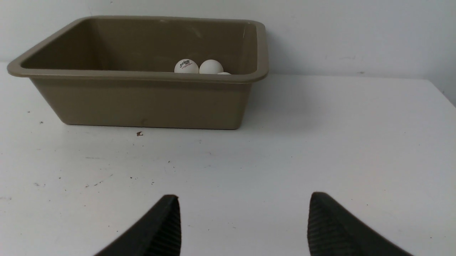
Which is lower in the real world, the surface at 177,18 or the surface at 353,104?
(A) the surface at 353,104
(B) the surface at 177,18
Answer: (A) the surface at 353,104
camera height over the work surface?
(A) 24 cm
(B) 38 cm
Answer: (A) 24 cm
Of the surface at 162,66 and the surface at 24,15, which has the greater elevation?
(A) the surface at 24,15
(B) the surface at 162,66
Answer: (A) the surface at 24,15
